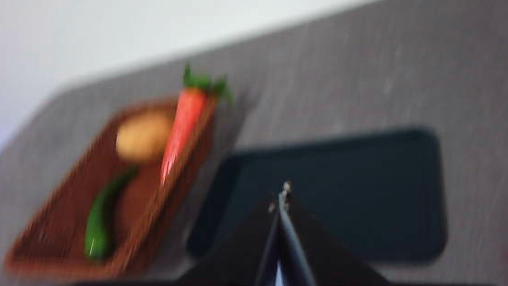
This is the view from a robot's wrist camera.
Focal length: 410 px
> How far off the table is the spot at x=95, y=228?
4.1 centimeters
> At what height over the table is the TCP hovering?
23.2 centimeters
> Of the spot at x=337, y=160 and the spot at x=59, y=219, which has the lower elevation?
the spot at x=337, y=160
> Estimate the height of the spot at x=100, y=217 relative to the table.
3.7 centimeters
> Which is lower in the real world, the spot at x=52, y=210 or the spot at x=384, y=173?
the spot at x=384, y=173
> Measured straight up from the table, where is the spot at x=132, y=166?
1.7 centimeters
